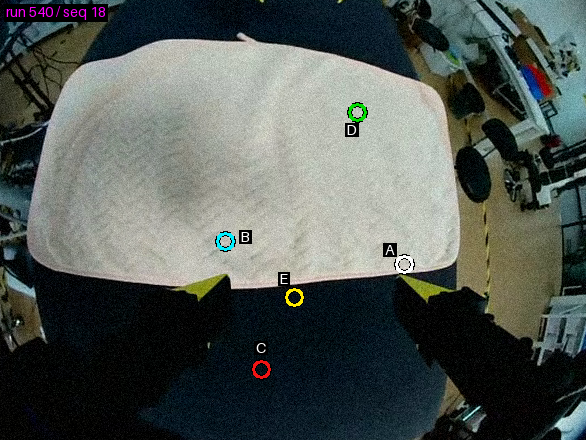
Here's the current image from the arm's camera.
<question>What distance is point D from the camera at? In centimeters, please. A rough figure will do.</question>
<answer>29 cm.</answer>
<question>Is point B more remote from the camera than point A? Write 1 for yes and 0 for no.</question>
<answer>0</answer>
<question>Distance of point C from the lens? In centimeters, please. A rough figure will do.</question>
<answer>23 cm.</answer>
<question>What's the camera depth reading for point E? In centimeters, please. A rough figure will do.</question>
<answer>25 cm.</answer>
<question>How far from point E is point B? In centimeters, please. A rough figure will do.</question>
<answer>10 cm.</answer>
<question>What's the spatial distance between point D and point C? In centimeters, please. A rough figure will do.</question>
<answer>36 cm.</answer>
